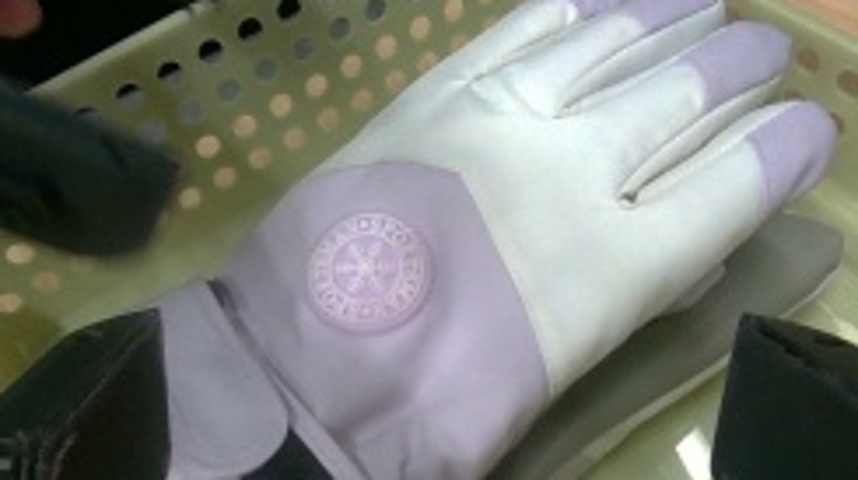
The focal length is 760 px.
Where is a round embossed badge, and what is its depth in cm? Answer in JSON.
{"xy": [369, 257], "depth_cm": 17.7}
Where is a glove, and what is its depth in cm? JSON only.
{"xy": [544, 194], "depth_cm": 17.8}
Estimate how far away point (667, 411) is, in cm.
21.6
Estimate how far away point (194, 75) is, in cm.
25.1
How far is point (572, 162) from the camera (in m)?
0.180
